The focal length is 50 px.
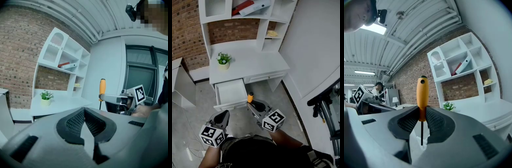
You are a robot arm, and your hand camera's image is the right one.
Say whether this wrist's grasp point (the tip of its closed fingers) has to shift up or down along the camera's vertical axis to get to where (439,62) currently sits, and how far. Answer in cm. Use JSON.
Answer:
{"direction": "up", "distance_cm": 43.6}

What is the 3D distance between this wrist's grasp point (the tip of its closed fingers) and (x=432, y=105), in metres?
1.278

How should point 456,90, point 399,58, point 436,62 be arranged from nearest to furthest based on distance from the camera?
1. point 436,62
2. point 456,90
3. point 399,58

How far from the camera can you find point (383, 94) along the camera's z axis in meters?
2.026

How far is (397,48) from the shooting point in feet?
4.773

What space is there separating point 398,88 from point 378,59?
1.756 m

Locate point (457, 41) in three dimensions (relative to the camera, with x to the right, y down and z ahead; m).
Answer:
(0.584, -0.809, 0.710)

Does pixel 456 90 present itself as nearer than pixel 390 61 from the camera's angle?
Yes

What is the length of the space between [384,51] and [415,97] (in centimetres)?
222.2

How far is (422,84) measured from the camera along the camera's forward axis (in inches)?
4.21

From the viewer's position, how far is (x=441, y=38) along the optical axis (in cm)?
109.3

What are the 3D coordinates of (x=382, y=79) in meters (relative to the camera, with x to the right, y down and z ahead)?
(-3.577, -0.331, 3.021)

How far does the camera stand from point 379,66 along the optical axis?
74.47 inches

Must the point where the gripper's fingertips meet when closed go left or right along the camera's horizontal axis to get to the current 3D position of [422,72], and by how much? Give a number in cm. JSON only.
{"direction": "left", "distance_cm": 15.4}

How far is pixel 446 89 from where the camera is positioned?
1080 millimetres

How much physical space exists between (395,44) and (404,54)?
20.48 inches

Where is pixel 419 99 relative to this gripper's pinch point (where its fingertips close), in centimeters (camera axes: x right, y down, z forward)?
(0.1, -1.5, -0.5)

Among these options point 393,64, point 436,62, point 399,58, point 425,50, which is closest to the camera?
point 436,62

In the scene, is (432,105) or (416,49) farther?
(416,49)

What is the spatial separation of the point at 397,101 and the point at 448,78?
5.689 ft

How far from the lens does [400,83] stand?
7.215 feet

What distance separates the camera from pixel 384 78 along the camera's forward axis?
2858 mm

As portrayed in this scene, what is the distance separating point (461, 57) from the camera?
2.536 ft

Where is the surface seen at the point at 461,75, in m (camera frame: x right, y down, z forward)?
(0.589, -0.145, 0.771)

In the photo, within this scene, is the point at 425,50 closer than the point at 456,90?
No

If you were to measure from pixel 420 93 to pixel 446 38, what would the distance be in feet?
5.316

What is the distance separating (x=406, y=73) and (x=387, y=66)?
5.499 ft
